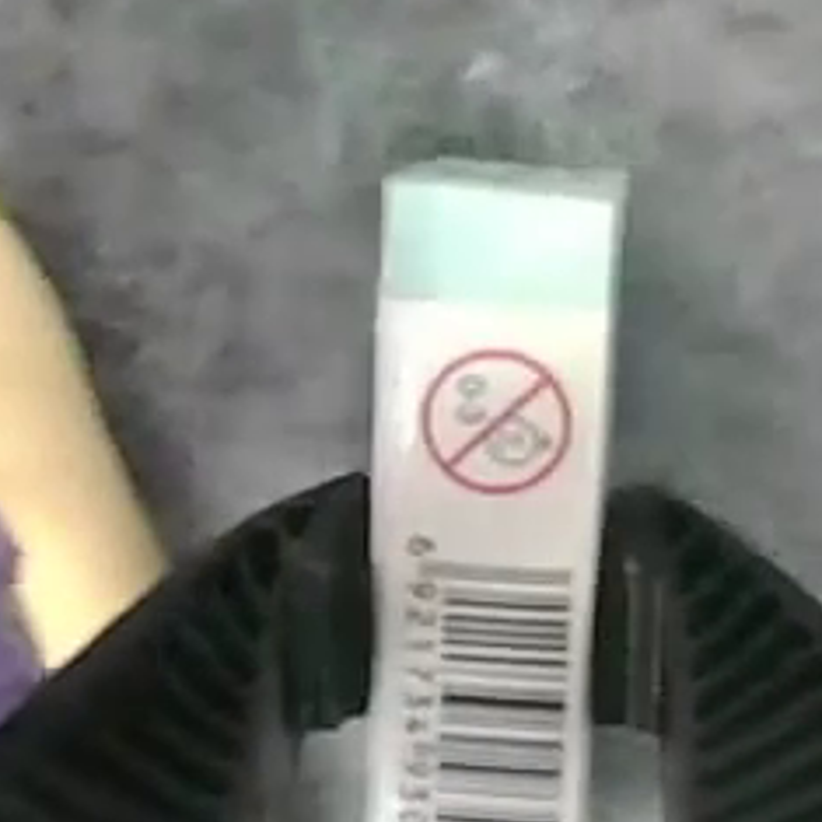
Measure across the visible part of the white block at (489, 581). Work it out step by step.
Actual size ≈ 1.6 cm
Endpoints: (376, 575), (593, 588)
Apparent size = √((593 - 376)² + (588 - 575)²) = 217 px
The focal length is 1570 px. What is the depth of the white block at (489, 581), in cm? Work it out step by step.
Distance = focal length · actual size / apparent size = 1570 · 1.6 / 217 = 11.6 cm
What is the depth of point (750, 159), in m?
0.121
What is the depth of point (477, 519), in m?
0.114
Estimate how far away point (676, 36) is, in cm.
12.0
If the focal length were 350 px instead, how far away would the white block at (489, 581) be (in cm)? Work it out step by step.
Distance = focal length · actual size / apparent size = 350 · 1.6 / 217 = 2.6 cm
